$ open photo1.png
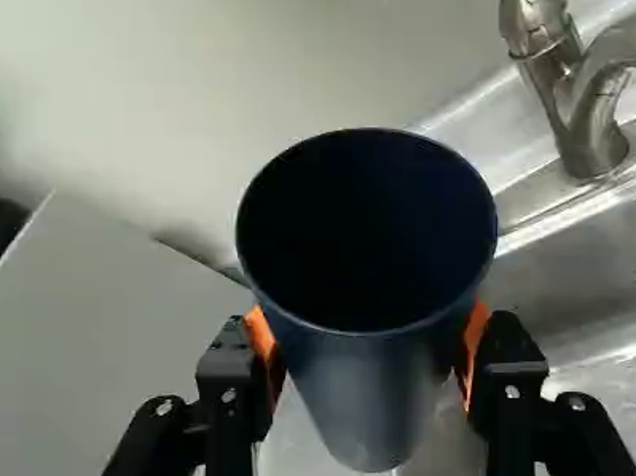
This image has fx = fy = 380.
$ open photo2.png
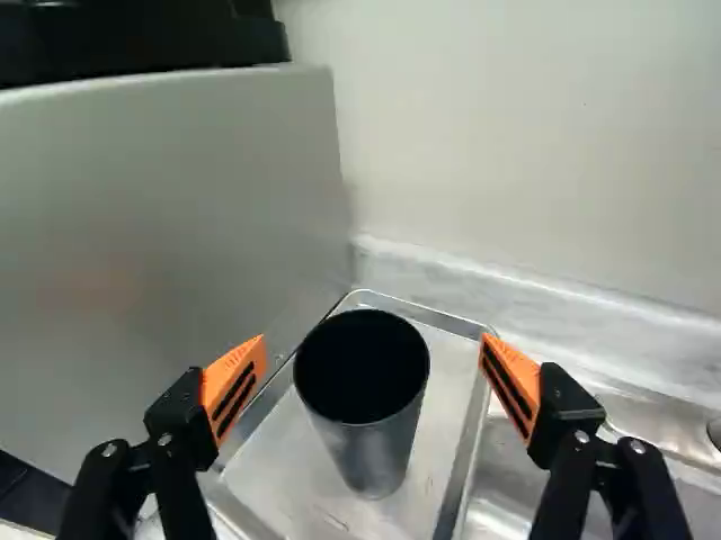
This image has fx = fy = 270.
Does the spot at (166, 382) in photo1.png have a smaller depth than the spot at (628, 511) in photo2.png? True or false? False.
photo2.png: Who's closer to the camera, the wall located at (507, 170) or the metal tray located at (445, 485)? The metal tray.
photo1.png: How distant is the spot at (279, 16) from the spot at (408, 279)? 31.2 centimetres.
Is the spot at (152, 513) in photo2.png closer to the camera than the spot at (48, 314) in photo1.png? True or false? True.
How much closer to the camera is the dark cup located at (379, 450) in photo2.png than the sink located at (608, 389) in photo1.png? 24.3 centimetres.
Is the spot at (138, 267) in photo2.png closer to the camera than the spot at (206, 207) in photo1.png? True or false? True.
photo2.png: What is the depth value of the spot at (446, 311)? 42.7 centimetres.
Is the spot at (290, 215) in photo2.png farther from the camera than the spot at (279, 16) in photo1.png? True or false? False.
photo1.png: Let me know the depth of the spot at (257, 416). 13.4 centimetres.
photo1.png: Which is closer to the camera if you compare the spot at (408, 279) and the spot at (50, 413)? The spot at (408, 279).
